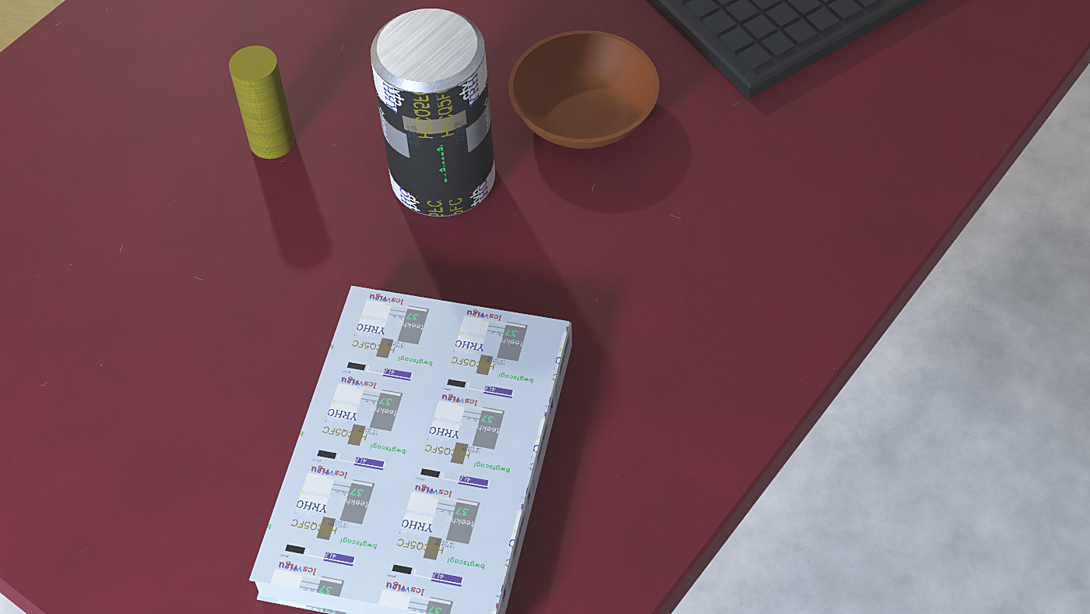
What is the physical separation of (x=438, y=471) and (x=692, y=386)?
159 millimetres

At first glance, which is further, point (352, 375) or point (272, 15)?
point (272, 15)

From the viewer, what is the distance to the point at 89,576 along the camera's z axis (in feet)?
2.974

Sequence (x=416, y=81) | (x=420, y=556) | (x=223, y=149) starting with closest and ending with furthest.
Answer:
(x=420, y=556)
(x=416, y=81)
(x=223, y=149)

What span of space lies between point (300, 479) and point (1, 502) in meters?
0.174

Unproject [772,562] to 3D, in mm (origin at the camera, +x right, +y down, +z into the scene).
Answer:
(235, 263, 1722)

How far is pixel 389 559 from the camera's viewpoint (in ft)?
2.886

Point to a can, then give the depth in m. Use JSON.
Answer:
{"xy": [434, 111], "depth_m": 0.956}

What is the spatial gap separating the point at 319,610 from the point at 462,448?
0.380ft

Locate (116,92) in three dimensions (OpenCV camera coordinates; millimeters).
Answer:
(-285, -143, 1109)

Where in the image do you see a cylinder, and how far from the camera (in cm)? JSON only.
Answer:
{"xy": [261, 101], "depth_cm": 102.8}

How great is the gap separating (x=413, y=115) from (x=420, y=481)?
21.2 cm

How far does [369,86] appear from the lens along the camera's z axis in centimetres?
110.6

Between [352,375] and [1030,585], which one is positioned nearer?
[352,375]

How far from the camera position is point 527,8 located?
1.143m

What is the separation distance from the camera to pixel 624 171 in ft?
3.471

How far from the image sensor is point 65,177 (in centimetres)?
106.8

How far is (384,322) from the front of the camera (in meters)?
0.967

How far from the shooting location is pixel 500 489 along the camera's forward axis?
35.51 inches
